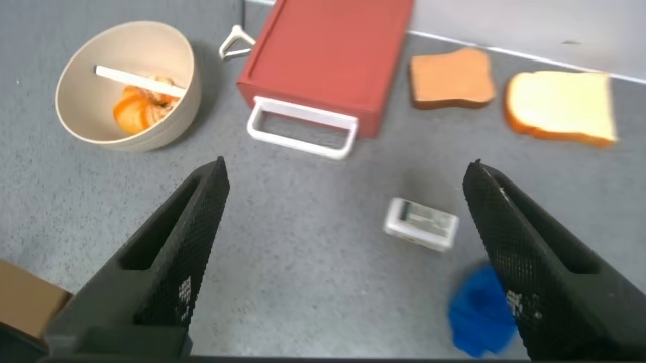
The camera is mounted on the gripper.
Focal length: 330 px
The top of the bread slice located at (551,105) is 2 centimetres above the tabletop.
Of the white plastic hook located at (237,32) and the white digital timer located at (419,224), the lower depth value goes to the white digital timer.
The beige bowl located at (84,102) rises 10 centimetres from the tabletop.
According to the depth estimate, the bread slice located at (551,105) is 44 centimetres from the camera.
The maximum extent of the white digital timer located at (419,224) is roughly 8 centimetres.
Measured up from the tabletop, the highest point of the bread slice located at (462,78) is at 3 centimetres.
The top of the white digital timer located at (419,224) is 4 centimetres above the tabletop.
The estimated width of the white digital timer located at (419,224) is 4 centimetres.
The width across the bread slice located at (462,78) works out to 11 centimetres.
